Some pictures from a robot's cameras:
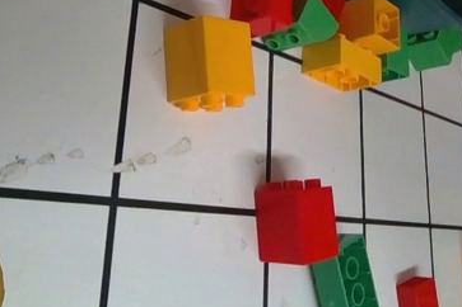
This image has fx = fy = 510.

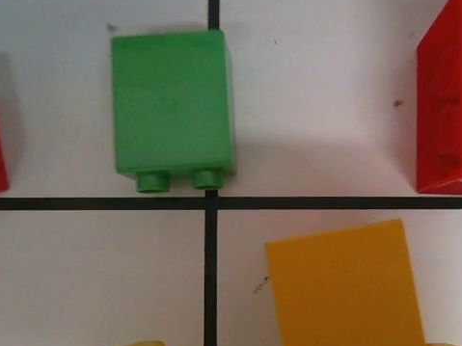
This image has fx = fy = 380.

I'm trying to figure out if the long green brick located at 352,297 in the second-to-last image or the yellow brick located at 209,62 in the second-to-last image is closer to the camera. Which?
yellow brick
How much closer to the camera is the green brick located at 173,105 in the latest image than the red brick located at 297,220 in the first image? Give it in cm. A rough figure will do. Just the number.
16
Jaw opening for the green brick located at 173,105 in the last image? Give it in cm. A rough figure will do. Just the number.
3
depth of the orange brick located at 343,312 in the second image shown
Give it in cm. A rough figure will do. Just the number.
8
